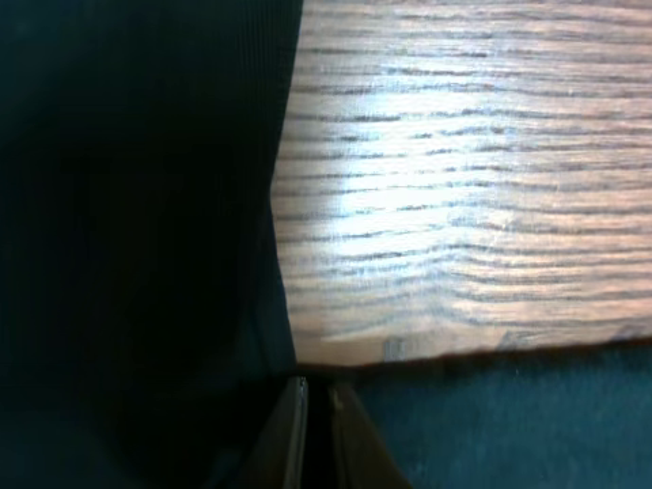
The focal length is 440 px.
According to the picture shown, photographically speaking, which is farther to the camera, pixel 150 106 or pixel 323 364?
pixel 323 364

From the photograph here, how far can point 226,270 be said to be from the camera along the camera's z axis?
0.096 m

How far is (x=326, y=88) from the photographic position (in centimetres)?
9.9

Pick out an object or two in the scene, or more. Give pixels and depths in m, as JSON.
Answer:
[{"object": "dark cloth", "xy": [76, 216], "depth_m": 0.089}]

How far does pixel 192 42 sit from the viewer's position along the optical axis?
87 millimetres

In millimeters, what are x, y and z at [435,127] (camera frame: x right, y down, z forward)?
(25, -27, 102)

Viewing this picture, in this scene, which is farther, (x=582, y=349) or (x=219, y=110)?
(x=582, y=349)

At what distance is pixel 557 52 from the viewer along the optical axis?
0.103 metres

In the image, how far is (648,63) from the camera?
105 millimetres

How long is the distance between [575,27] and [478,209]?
47mm

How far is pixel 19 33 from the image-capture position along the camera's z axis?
0.083 meters

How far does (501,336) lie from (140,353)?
8.6 centimetres

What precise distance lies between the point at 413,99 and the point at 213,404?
8.3 centimetres

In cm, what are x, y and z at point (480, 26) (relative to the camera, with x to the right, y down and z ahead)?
(3.5, -5.0, 10.0)

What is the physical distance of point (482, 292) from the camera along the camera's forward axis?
0.360ft

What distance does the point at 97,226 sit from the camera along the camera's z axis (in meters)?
0.090

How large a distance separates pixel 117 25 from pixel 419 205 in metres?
0.074
